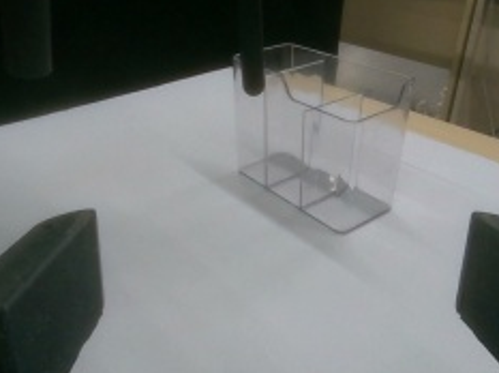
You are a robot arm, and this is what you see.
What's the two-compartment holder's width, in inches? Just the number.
5.1
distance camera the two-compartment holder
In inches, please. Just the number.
12.0
